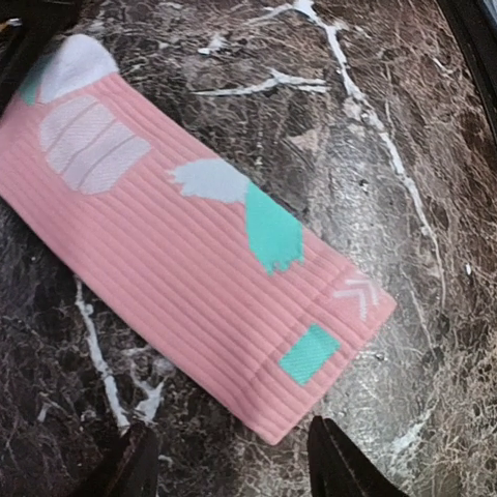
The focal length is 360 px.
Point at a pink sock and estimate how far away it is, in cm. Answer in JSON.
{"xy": [246, 300], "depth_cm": 14.4}
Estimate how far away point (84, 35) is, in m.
0.169
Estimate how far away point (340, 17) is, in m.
0.185
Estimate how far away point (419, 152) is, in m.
0.166
